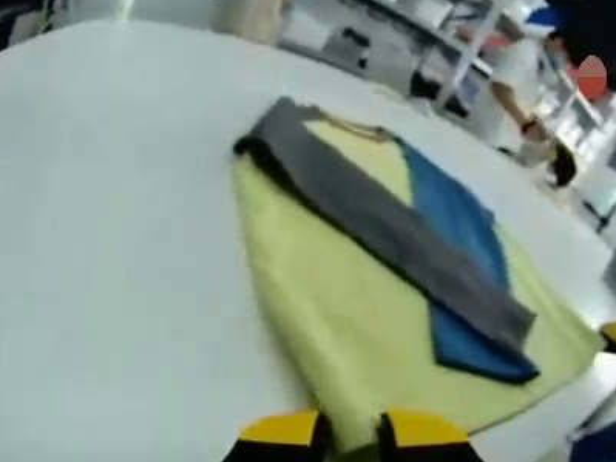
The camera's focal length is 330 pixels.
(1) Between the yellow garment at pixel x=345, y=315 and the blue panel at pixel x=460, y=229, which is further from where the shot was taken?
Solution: The blue panel
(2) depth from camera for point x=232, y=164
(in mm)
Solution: 257 mm
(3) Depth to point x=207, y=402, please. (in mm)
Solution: 109 mm
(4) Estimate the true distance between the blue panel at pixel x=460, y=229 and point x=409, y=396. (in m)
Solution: 0.235 m
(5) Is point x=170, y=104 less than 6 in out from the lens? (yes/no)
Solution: No
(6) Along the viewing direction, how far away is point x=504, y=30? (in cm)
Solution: 230.3 cm
